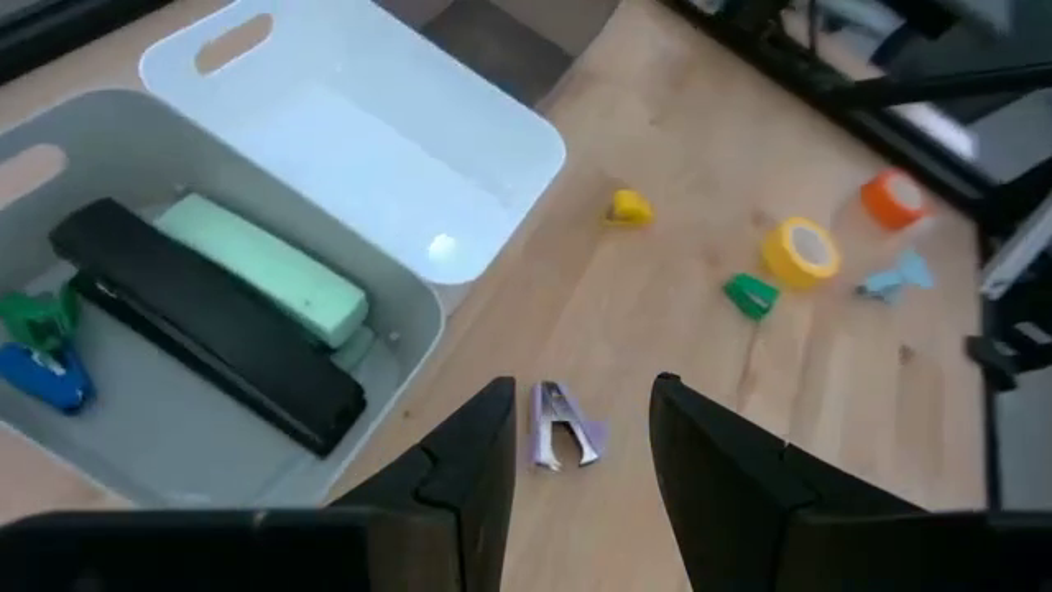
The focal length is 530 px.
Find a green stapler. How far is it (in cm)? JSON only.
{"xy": [263, 270], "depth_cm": 25.3}
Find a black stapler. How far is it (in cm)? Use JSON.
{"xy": [207, 321], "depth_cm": 23.2}
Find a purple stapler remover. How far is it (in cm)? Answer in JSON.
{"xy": [569, 418], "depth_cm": 31.1}
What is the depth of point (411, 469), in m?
0.07
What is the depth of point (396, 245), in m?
0.34
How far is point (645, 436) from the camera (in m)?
0.34
